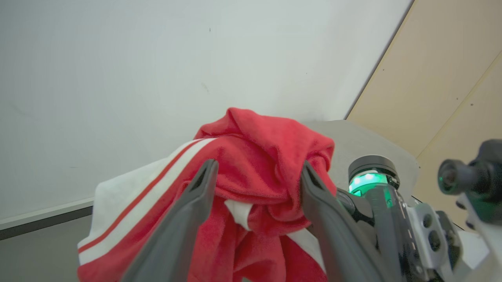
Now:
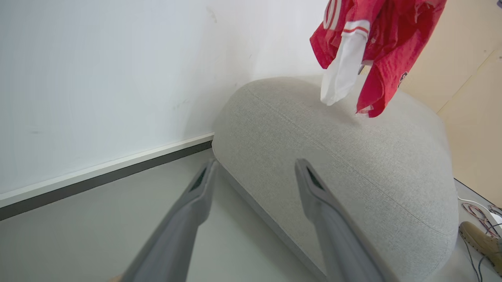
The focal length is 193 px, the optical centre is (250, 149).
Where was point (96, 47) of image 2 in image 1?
[125, 123]
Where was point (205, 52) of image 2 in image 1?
[201, 120]
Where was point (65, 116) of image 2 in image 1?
[98, 166]
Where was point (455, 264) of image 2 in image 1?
out of view
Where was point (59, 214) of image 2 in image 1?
[79, 239]
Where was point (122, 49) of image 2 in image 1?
[142, 123]
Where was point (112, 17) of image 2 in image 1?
[137, 106]
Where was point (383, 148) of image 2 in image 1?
hidden
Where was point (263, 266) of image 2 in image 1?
out of view
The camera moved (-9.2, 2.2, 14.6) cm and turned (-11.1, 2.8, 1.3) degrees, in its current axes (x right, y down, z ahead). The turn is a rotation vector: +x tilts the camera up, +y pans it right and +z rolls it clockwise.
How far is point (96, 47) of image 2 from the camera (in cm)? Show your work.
In image 1: (125, 123)
Lens distortion: too large to triangulate
Depth by eye ≈ 32.1 cm
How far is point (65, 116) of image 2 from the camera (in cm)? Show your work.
In image 1: (98, 166)
Lens distortion: too large to triangulate
Depth by eye ≈ 35.0 cm
